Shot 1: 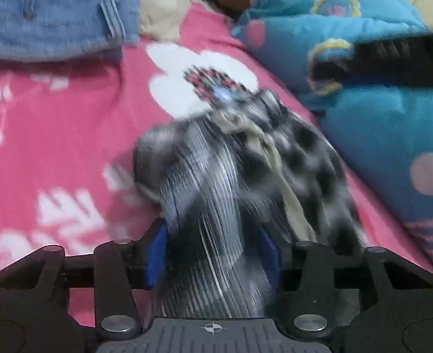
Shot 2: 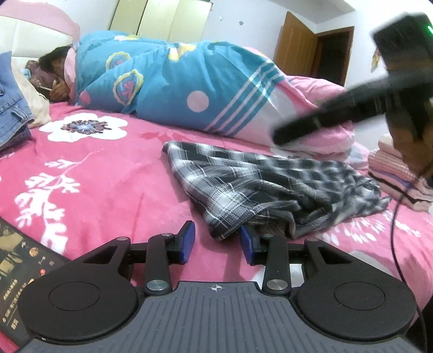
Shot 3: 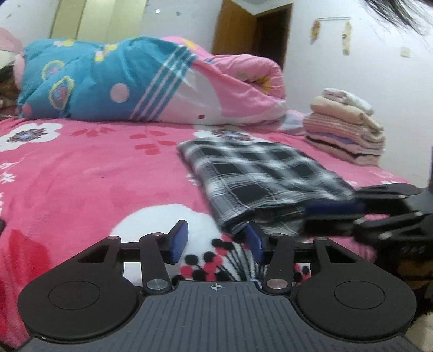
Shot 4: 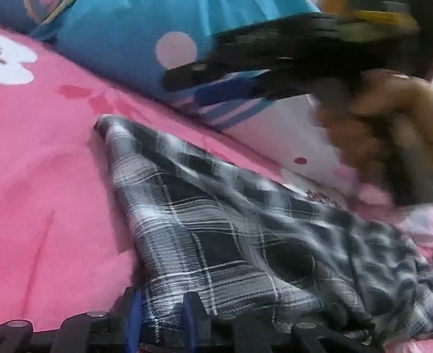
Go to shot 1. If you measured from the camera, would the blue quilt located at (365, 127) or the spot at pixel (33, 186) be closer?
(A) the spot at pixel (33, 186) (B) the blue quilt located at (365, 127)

A

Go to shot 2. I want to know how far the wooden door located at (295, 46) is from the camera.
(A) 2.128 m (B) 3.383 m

A

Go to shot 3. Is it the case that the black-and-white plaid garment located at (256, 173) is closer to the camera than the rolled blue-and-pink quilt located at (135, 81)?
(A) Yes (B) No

A

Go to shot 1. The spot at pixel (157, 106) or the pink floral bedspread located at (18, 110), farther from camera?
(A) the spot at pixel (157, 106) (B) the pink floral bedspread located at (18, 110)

A

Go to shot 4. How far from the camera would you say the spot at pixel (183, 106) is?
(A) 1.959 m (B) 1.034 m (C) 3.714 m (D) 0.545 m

D

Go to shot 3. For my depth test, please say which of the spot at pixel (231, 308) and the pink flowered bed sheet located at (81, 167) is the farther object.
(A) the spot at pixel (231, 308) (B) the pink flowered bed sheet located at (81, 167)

B

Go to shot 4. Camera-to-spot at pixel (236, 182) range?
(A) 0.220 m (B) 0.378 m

B

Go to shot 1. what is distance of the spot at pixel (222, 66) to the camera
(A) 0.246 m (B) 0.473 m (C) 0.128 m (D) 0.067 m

B

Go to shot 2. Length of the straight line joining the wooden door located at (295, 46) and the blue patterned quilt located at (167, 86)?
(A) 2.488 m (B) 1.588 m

A

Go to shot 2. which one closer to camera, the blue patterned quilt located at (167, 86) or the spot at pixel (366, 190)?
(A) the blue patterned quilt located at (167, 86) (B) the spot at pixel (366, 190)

B

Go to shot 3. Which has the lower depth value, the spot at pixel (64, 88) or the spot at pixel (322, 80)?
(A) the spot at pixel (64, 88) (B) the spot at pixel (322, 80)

A

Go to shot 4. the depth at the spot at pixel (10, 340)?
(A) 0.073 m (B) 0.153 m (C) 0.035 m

A

